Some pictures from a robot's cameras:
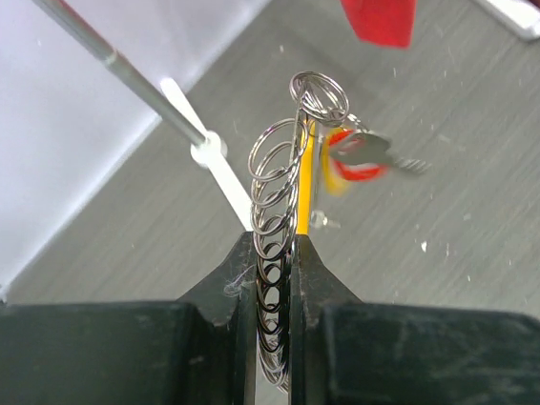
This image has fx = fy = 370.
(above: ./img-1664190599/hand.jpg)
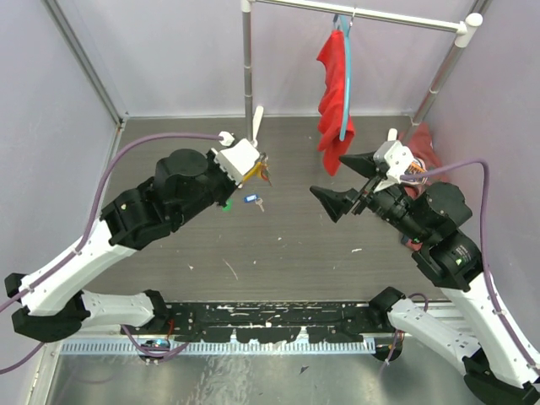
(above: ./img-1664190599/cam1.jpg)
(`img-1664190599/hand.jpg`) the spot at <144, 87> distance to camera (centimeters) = 46.8
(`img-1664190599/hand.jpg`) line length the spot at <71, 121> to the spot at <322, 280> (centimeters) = 66.5
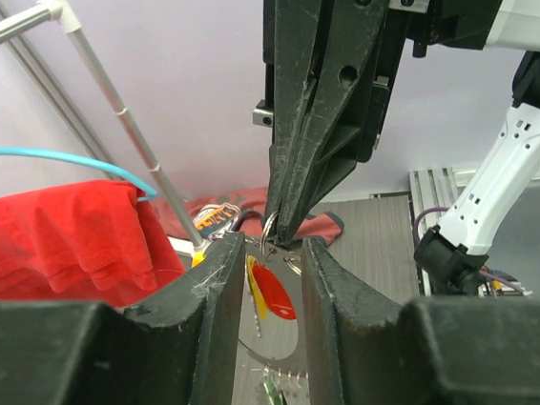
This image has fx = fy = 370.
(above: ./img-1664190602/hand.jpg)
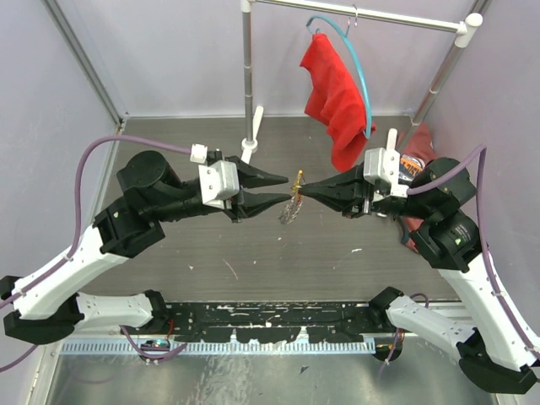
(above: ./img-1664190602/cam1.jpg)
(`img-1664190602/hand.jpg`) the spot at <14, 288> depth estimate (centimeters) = 51.1
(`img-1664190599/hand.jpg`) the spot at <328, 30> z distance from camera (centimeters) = 63.5
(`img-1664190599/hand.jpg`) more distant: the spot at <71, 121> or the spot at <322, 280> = spot at <71, 121>
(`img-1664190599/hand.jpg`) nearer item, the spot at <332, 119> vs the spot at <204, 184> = spot at <332, 119>
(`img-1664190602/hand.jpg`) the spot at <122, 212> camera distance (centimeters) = 45.8
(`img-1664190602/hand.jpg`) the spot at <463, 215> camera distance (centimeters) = 48.7
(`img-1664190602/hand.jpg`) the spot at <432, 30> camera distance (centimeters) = 23.9
